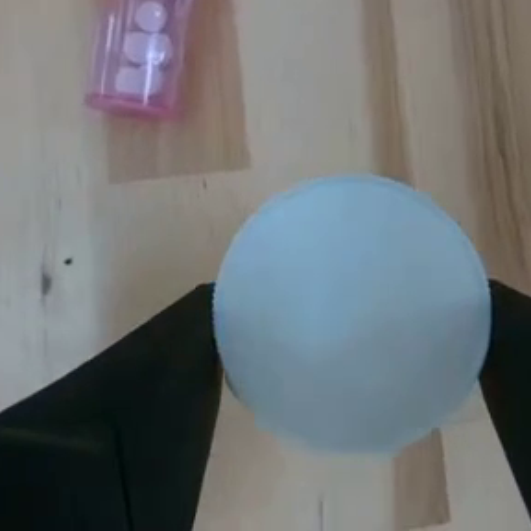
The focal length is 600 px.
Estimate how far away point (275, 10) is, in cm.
16.5
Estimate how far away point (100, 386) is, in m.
0.067
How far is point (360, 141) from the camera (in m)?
0.164
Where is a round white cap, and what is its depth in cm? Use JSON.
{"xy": [351, 290], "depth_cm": 9.3}
